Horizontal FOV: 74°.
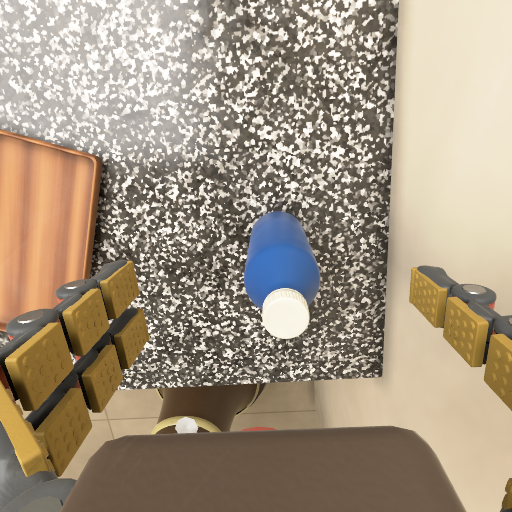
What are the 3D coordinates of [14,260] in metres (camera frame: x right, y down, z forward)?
(-0.311, 0.006, 0.434)

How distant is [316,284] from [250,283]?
54 mm

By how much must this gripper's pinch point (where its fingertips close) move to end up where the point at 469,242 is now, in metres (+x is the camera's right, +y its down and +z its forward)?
(0.144, -0.028, 0.073)

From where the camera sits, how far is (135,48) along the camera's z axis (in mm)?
353

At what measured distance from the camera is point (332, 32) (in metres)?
0.343

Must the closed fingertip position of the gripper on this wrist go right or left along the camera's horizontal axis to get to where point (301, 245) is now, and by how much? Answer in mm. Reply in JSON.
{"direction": "right", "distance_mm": 31}

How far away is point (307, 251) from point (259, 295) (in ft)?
0.185

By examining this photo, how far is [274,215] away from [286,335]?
0.179 metres

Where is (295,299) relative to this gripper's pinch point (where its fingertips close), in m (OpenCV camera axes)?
(0.018, 0.011, 0.055)

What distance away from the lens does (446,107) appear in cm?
25.9

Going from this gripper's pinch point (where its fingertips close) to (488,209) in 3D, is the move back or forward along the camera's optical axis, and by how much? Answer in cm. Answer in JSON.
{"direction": "forward", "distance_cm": 5.0}

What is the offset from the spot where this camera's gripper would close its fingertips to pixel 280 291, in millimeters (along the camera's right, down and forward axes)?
(9, 7, 64)

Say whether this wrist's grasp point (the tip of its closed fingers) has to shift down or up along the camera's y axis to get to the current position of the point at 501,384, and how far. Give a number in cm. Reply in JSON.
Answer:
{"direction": "down", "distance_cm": 2.1}

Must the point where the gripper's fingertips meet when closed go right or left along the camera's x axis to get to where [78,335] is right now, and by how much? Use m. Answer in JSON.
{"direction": "left", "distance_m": 0.071}

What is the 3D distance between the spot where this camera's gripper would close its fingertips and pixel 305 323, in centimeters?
7.1

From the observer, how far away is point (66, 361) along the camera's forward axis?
11.0 cm

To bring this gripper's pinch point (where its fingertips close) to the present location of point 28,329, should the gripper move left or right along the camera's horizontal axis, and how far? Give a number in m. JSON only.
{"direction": "left", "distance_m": 0.079}

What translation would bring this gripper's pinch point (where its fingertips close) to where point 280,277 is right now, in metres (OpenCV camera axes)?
(0.010, -0.002, 0.086)

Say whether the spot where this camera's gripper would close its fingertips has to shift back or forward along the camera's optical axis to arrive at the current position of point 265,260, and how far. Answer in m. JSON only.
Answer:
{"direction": "forward", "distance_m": 0.102}

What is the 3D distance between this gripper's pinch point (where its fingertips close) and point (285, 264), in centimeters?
9.6
